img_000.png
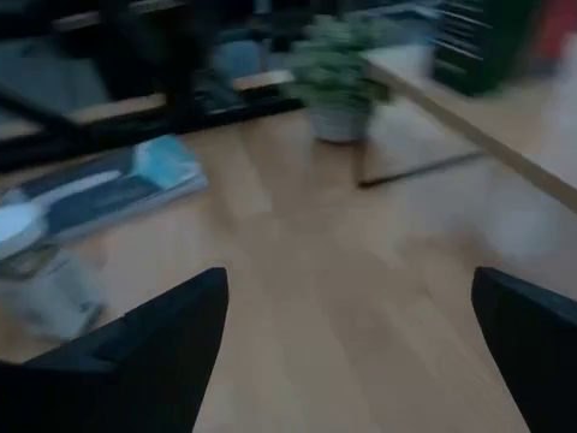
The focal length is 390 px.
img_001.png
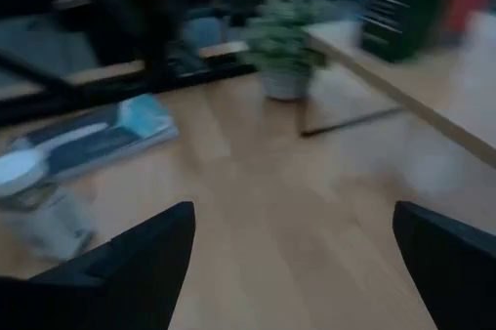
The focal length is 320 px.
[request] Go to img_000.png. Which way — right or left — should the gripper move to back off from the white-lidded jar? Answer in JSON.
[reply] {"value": "right"}
